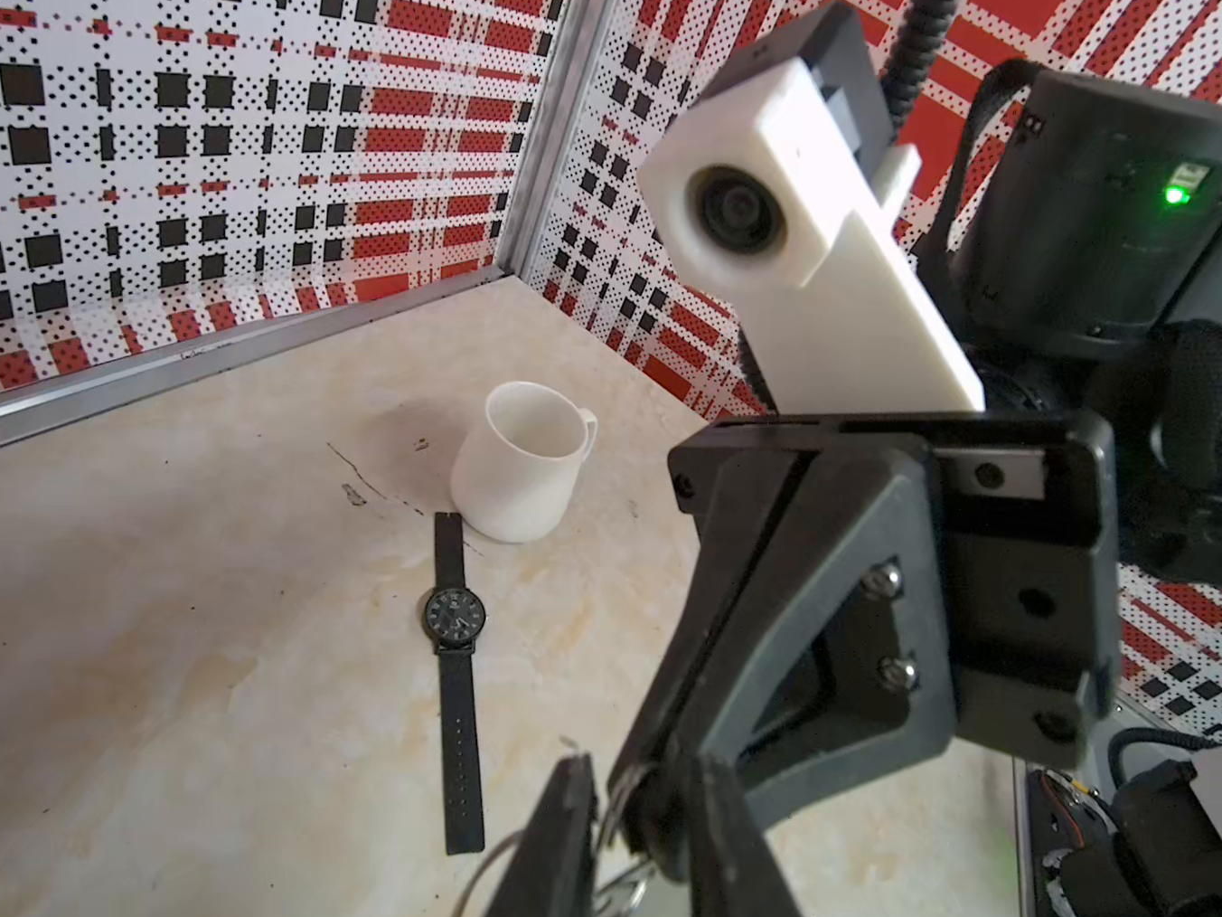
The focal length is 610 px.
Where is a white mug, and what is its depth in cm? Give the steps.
Position in the image: (521, 463)
Endpoints: (487, 536), (552, 389)
Size in pixels = √((552 - 487)² + (536 - 389)²) = 161 px
Physical size ≈ 11.7 cm
Depth = focal length · physical size / size in pixels = 610 · 11.7 / 161 = 44.3 cm
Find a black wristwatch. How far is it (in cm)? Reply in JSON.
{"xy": [454, 612], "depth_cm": 40.8}
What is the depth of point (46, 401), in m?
0.40
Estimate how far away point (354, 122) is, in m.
0.53
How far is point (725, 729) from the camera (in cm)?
10.4
